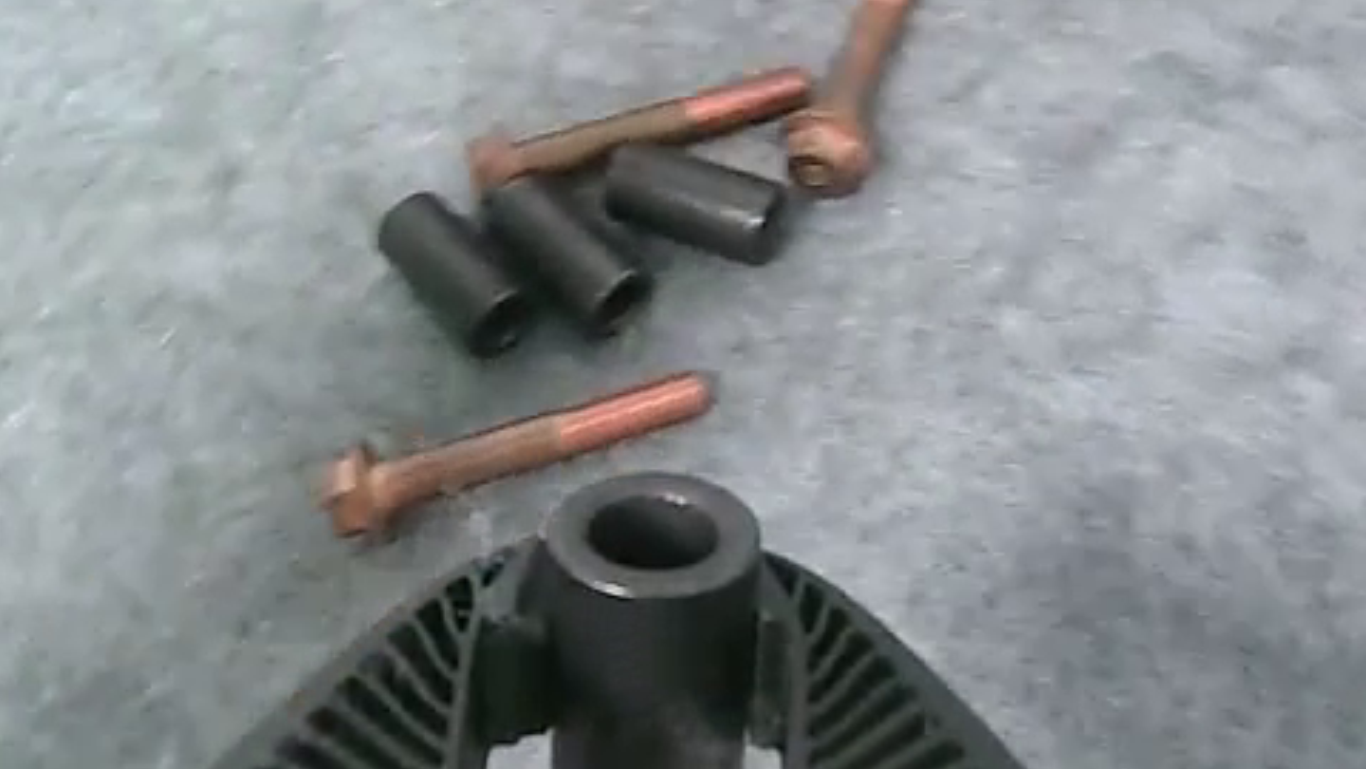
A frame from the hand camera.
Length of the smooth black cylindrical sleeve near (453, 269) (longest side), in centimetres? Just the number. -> 3.7
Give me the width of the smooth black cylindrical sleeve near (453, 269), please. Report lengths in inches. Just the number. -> 0.7
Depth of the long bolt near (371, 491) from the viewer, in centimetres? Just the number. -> 24.1
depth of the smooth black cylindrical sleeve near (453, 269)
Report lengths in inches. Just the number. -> 10.2
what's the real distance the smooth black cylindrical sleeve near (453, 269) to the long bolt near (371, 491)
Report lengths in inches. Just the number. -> 1.9
